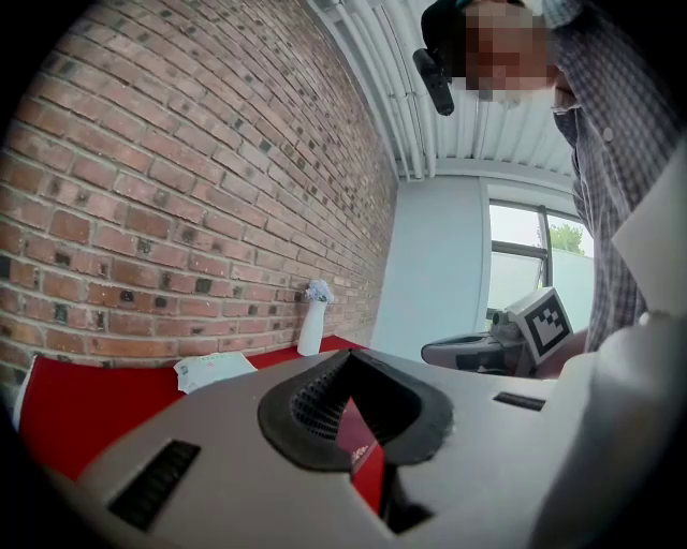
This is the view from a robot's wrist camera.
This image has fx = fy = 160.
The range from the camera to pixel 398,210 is 192.4 centimeters.
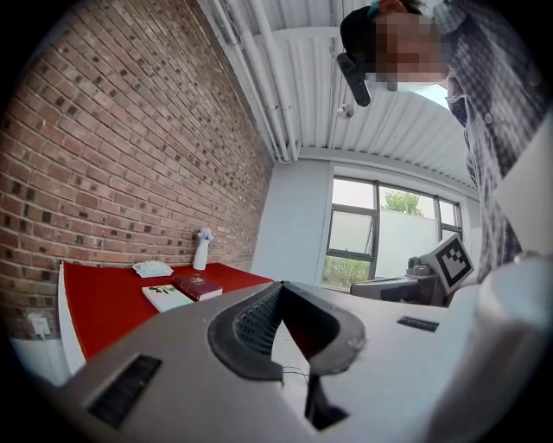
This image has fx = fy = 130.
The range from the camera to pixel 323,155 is 216.2 centimeters.
